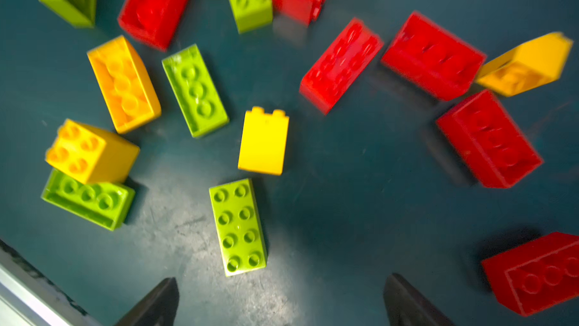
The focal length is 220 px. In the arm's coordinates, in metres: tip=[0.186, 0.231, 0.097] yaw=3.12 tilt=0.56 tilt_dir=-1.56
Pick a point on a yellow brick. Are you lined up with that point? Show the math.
Yellow brick: at (263, 141)
Spot straight below the gripper: (272, 240)
Error right in the image ~ -0.006 m
Error up in the image ~ 0.073 m
Image right, in the arm's axes = (cos(yaw), sin(yaw)) = (cos(3.12), sin(3.12)) = (-1.000, 0.022)
Image up, in the arm's axes = (-sin(yaw), cos(yaw)) = (-0.022, -1.000)
Move = error right * image right + error up * image up = -0.006 * (-1.000, 0.022) + 0.073 * (-0.022, -1.000) = (0.004, -0.073) m
Target = tip + move = (0.186, 0.231) + (0.004, -0.073) = (0.190, 0.158) m
Length of the move = sqrt(0.004**2 + (-0.073)**2) = 0.073 m
Lined up (within 0.02 m)? 0.073 >= 0.02, so no
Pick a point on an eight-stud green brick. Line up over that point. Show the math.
Eight-stud green brick: at (237, 226)
Spot straight below the gripper: (272, 240)
Error right in the image ~ -0.026 m
Error up in the image ~ 0.014 m
Image right, in the arm's axes = (cos(yaw), sin(yaw)) = (cos(3.12), sin(3.12)) = (-1.000, 0.022)
Image up, in the arm's axes = (-sin(yaw), cos(yaw)) = (-0.022, -1.000)
Move = error right * image right + error up * image up = -0.026 * (-1.000, 0.022) + 0.014 * (-0.022, -1.000) = (0.026, -0.015) m
Target = tip + move = (0.186, 0.231) + (0.026, -0.015) = (0.212, 0.216) m
Length of the move = sqrt(0.026**2 + (-0.015)**2) = 0.030 m
Lined up before the move (within 0.02 m)? 0.030 >= 0.02, so no
